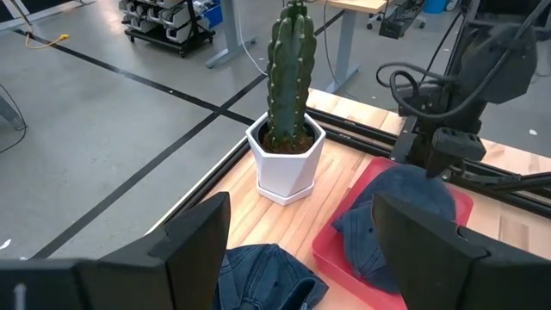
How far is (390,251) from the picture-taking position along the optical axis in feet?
0.30

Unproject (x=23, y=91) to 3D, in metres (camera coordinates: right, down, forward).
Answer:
(-2.360, -0.611, 2.561)

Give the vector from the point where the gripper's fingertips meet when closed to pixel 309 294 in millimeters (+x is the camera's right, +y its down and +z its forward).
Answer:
(35, 175, 282)

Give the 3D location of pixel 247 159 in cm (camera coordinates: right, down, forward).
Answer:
(-7.2, 0.5, 66.1)

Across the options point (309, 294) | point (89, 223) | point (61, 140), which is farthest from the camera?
point (61, 140)

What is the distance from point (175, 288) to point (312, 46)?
0.36 metres

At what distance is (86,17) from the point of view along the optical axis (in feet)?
12.54

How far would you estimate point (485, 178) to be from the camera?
21.70 inches

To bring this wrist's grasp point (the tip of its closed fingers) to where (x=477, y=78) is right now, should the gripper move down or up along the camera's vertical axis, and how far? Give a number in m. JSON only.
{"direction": "up", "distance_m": 0.107}

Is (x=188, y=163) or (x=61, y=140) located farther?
(x=61, y=140)

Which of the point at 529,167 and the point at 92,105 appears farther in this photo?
the point at 92,105

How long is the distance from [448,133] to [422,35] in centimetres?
341.6

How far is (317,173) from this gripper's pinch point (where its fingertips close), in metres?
0.52

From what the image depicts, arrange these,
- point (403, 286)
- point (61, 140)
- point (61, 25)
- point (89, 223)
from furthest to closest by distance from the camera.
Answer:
1. point (61, 25)
2. point (61, 140)
3. point (89, 223)
4. point (403, 286)

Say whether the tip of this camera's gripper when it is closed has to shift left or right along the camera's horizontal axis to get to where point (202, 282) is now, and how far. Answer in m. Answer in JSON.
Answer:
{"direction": "left", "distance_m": 0.031}

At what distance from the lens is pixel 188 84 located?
2566mm

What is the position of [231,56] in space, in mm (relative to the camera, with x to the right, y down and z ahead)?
(-487, -1055, 2903)

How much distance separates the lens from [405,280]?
3.34 inches

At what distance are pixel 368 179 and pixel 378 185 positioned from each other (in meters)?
0.09

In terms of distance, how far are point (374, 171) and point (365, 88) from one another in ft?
6.59

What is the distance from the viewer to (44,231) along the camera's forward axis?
153.7 centimetres

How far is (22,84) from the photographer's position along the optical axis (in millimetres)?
2647

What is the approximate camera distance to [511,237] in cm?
50.1

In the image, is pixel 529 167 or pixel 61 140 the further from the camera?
pixel 61 140

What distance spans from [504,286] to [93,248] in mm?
1790

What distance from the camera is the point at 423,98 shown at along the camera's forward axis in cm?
39.5

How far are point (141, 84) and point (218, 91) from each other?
0.77m
